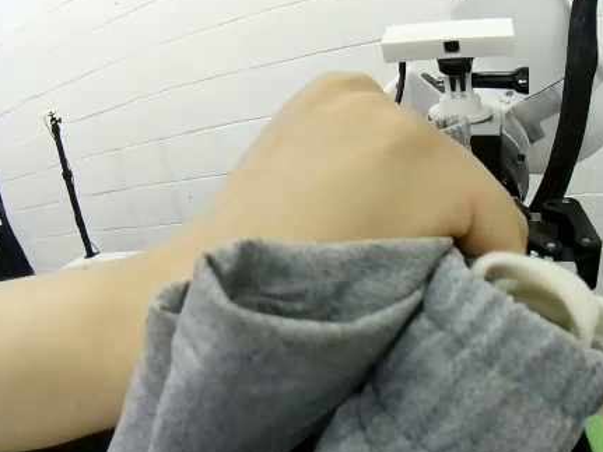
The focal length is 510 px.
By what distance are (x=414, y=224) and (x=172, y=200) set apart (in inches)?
81.47

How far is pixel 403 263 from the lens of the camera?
0.099m

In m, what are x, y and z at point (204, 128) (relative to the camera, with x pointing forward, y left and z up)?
(1.937, 0.380, 0.384)

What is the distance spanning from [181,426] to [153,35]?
6.731 ft

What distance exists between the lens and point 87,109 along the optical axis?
2.128m

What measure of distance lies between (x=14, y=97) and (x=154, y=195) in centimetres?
102.5

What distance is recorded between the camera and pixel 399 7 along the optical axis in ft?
5.037

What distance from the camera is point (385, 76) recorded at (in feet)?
5.351

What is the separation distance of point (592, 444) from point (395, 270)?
0.066 m

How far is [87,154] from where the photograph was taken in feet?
7.271

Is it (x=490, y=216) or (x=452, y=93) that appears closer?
(x=490, y=216)

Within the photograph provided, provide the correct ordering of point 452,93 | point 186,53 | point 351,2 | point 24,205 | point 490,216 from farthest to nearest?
1. point 24,205
2. point 186,53
3. point 351,2
4. point 452,93
5. point 490,216

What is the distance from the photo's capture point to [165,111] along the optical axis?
6.489ft

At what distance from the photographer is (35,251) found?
2.614 metres

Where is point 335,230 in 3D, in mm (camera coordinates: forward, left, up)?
(126, -8, -1)

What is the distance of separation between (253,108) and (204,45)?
0.318 meters

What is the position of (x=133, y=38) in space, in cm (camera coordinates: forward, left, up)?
(192.1, 70.0, 77.6)

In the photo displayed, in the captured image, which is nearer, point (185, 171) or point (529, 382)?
point (529, 382)

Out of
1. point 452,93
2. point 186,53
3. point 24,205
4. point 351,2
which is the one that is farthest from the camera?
point 24,205

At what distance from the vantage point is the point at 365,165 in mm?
131

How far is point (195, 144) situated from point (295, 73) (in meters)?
0.515

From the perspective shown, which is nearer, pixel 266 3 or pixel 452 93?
pixel 452 93

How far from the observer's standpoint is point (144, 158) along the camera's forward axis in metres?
2.093
